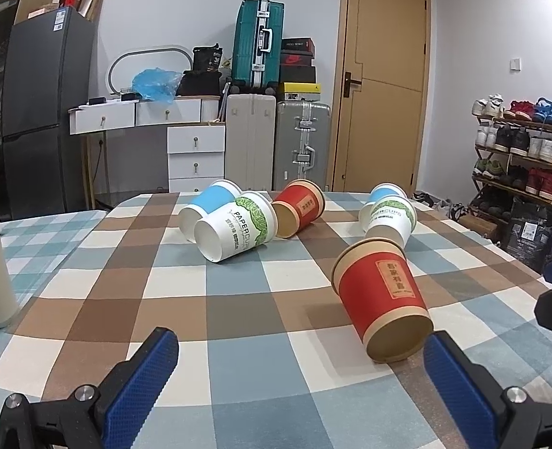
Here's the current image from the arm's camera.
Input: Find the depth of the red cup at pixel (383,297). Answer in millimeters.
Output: 193 mm
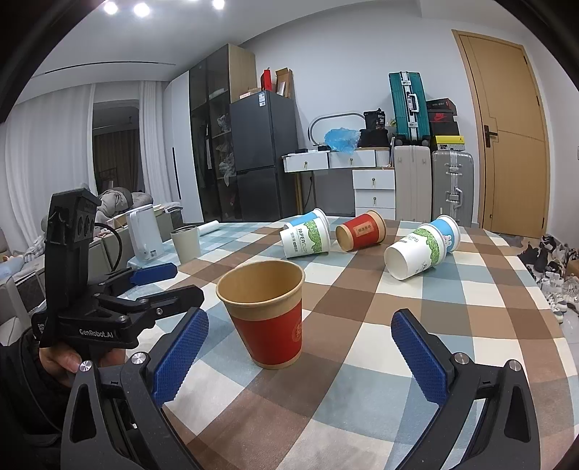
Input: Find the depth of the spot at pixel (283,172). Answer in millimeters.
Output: 2099 mm
